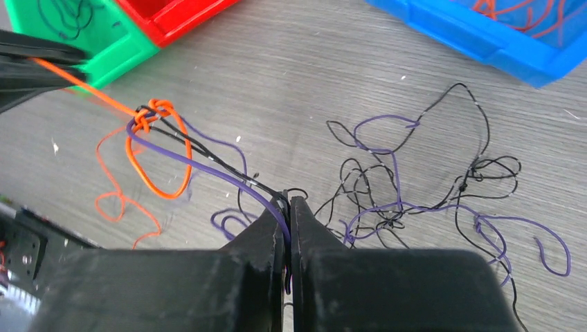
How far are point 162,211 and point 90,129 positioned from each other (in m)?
0.151

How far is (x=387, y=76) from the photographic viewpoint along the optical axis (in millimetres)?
273

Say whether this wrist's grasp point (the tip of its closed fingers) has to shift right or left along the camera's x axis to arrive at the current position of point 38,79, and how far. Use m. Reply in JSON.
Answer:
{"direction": "left", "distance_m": 0.118}

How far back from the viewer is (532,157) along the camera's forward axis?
242 mm

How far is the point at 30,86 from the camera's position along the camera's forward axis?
0.461 feet

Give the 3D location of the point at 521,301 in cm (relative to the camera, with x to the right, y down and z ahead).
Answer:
(18.9, 11.2, 24.7)

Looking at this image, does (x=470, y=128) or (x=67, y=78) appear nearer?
(x=67, y=78)

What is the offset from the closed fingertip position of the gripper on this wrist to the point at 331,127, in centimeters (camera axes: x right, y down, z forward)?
(3.9, -5.5, 14.1)

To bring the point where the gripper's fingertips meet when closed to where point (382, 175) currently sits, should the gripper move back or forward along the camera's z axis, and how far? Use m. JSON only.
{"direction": "forward", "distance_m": 0.128}

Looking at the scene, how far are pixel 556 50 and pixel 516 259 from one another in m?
0.164

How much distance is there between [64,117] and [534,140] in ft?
1.737

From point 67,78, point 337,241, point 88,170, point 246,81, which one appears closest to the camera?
point 337,241

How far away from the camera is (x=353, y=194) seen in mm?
286

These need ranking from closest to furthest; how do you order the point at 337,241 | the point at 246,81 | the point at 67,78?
the point at 337,241 → the point at 67,78 → the point at 246,81

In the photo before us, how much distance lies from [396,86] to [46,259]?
50.0 centimetres

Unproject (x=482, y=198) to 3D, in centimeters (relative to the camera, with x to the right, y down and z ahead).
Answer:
(16.0, 2.7, 25.3)

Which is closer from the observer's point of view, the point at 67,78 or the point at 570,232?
the point at 67,78

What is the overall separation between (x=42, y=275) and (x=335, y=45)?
487 millimetres

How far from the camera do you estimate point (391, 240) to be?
27.7 centimetres

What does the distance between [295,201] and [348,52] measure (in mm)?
204

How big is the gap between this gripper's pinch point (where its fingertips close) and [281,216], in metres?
0.041

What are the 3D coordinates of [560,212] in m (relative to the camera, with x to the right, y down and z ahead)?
(0.212, 0.037, 0.237)

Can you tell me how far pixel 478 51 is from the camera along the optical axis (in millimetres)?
222

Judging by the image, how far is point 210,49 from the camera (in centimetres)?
32.7

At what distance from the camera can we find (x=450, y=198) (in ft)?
0.856

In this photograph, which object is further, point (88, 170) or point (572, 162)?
point (88, 170)

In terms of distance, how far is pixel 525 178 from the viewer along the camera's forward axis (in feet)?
0.800
